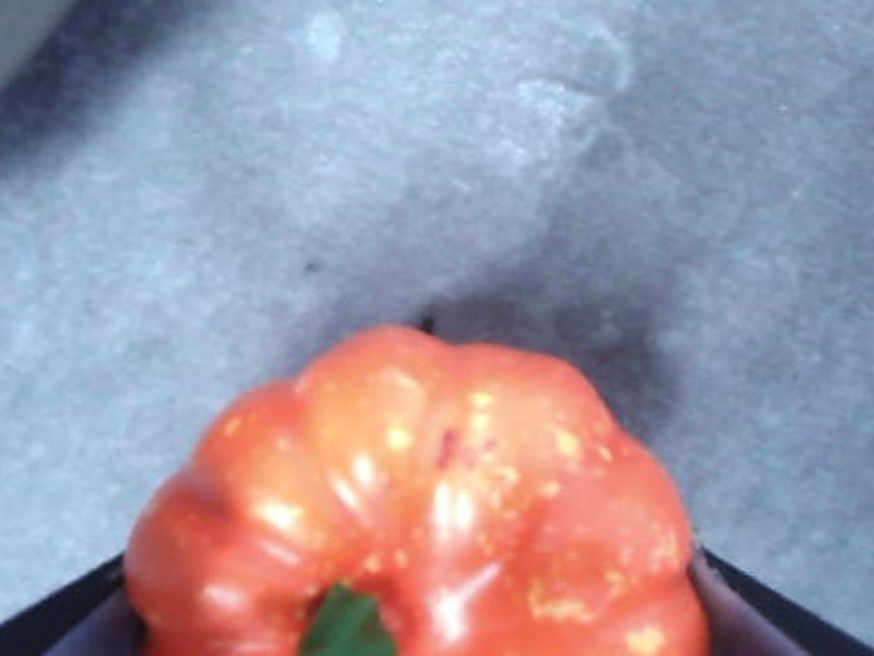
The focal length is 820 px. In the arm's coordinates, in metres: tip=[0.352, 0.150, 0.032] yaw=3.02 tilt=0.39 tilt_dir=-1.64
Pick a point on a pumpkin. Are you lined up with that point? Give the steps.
Pumpkin: at (424, 537)
Where the gripper would land: (418, 563)
Offset right in the image ≈ 0.001 m
Offset up in the image ≈ 0.009 m
Image right, in the arm's axes = (cos(yaw), sin(yaw)) = (cos(3.02), sin(3.02)) = (-0.993, 0.121)
Image up, in the arm's axes = (-sin(yaw), cos(yaw)) = (-0.121, -0.993)
Move = offset right × image right + offset up × image up = 0.001 × (-0.993, 0.121) + 0.009 × (-0.121, -0.993) = (-0.002, -0.009) m
Target = tip + move = (0.352, 0.150) + (-0.002, -0.009) = (0.350, 0.141) m
Length of the move = √((-0.002)² + (-0.009)²) = 0.009 m
Lined up (within 0.02 m)? 0.009 < 0.02, so yes
